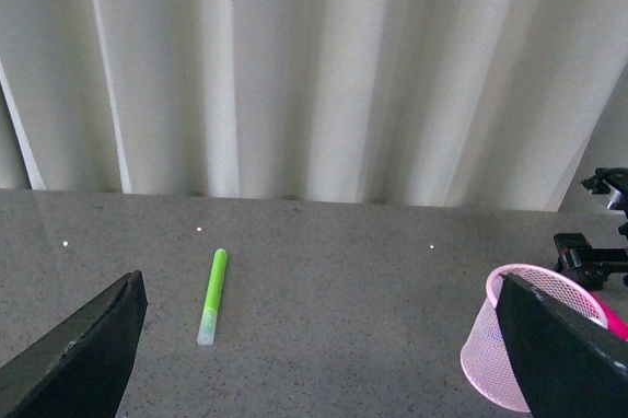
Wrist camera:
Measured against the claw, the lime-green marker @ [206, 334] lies left.
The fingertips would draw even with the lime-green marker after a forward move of 231 mm.
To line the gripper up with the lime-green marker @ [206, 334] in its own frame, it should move 79 mm left and 264 mm down.
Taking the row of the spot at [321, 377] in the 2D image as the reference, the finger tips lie above it.
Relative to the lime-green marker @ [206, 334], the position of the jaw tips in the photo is higher.
